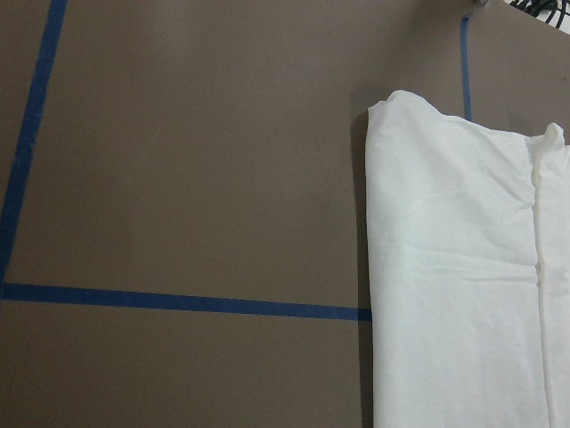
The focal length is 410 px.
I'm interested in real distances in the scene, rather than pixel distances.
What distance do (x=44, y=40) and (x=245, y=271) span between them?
213 millimetres

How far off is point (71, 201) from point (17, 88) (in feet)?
0.270

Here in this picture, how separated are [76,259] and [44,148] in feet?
0.247

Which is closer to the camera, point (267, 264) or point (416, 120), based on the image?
point (267, 264)

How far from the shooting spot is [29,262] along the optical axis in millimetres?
251

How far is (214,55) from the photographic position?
0.336 m

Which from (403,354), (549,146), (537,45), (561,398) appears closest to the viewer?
(403,354)

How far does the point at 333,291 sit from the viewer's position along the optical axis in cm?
33.4

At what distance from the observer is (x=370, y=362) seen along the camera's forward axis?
334 mm

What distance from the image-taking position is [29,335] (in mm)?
243

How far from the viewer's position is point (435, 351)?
1.170ft

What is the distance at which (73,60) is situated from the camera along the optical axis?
289 mm

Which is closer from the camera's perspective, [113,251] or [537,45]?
[113,251]

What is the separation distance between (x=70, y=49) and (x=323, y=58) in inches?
8.25

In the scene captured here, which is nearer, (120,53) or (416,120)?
(120,53)

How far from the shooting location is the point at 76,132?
10.99 inches

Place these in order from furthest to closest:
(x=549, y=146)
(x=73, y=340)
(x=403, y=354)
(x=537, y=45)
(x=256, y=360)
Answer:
1. (x=537, y=45)
2. (x=549, y=146)
3. (x=403, y=354)
4. (x=256, y=360)
5. (x=73, y=340)

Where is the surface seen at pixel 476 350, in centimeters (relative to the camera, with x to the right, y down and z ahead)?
(17.5, 12.3, 37.9)

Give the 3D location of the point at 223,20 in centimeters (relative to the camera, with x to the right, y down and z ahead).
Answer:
(-5.2, -16.4, 34.6)

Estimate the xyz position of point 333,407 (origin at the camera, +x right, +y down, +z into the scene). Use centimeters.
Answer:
(3.6, 14.4, 31.1)

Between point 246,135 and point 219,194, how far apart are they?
55 millimetres

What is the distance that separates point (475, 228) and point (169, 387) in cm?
31.5

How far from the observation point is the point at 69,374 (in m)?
0.247
